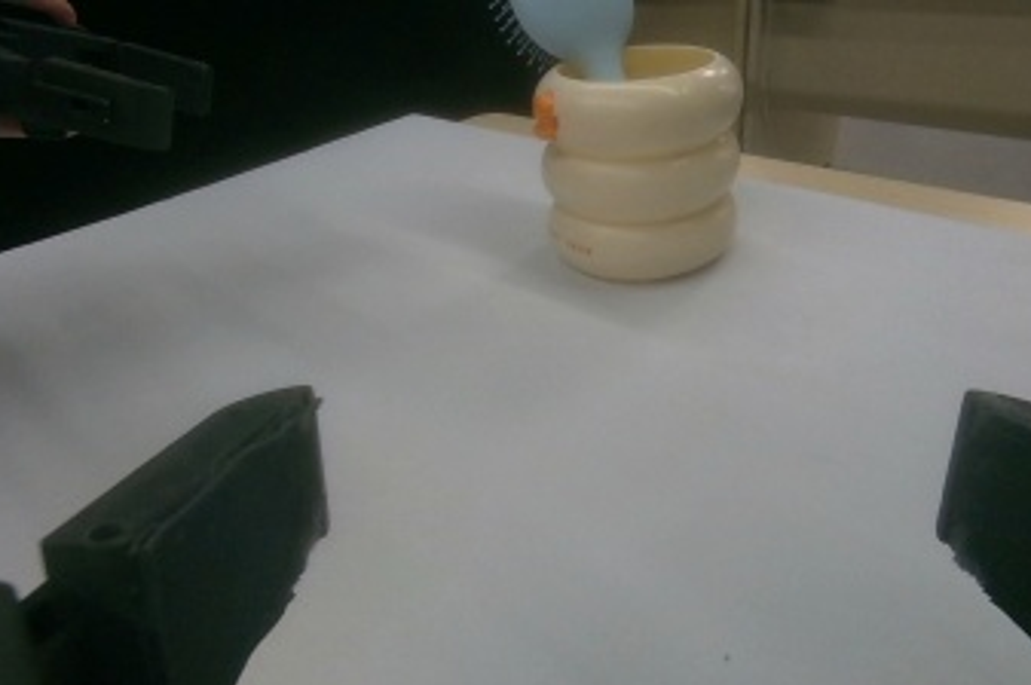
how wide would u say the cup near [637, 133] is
9.7 cm wide.
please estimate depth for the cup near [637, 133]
30.0 cm, roughly.
